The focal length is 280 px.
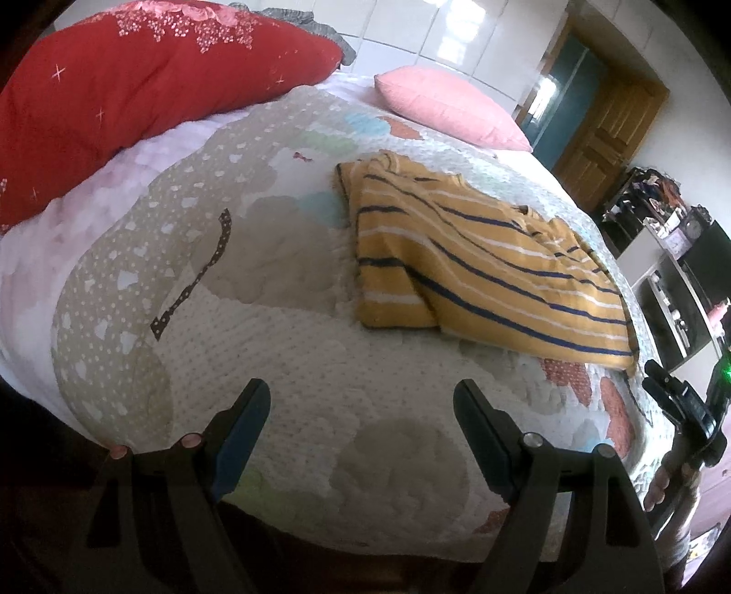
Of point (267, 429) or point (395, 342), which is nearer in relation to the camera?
point (267, 429)

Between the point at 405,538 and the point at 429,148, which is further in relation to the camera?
the point at 429,148

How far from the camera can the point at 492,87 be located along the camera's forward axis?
57.90 inches

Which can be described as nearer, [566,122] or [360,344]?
[360,344]

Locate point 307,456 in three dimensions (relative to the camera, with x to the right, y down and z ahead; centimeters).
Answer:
(-2.7, 7.5, 12.4)

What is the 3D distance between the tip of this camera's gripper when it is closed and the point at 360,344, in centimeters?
3.6

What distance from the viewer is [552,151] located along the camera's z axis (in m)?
2.381

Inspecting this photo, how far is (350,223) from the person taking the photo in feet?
0.779

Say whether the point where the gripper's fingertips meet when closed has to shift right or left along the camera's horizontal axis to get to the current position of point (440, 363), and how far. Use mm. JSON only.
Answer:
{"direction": "right", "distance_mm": 51}

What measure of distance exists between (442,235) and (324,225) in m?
0.097

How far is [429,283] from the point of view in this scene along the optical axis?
164 millimetres

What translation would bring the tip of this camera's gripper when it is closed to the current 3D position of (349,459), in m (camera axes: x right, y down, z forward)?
(-0.006, 0.044, -0.001)

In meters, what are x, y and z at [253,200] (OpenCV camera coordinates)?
(-0.095, -0.092, 0.221)

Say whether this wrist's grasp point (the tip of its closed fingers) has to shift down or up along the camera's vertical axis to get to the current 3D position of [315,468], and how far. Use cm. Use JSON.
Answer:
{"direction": "down", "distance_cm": 4.7}

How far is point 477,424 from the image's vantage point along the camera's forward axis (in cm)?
8.6

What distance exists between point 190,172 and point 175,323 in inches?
7.21

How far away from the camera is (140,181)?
0.206 meters

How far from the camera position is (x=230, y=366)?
13.4cm

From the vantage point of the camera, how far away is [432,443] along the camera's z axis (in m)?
0.143

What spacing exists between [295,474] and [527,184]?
0.684 metres

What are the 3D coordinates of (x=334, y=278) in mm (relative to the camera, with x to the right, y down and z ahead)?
(-19, -19, 191)

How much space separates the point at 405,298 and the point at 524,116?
312.8 centimetres

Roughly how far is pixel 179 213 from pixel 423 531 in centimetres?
28.1

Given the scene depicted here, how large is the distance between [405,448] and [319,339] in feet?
0.259

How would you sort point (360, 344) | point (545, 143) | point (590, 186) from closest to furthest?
1. point (360, 344)
2. point (590, 186)
3. point (545, 143)

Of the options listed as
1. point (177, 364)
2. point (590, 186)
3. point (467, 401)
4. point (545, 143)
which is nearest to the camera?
point (467, 401)

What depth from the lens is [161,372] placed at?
11.9 cm
